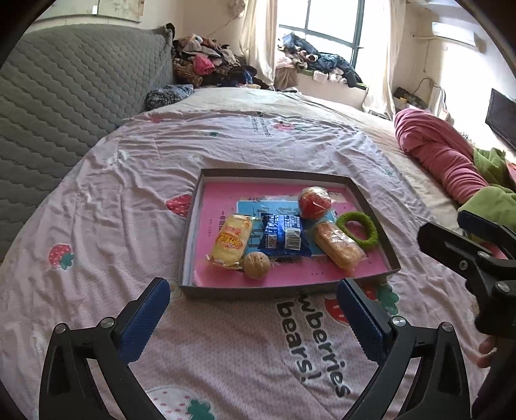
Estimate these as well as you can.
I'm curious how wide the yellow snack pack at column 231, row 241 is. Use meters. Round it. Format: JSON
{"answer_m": 0.04}
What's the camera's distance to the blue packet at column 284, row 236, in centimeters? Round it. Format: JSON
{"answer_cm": 27}
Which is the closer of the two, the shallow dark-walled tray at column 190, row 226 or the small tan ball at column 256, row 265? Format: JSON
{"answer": "small tan ball"}
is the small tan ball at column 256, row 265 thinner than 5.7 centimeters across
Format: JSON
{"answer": true}
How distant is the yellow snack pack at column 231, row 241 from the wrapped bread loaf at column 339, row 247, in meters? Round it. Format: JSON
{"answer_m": 0.15}
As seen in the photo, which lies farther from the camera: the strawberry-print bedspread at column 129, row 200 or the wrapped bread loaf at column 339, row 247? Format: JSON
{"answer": "strawberry-print bedspread"}
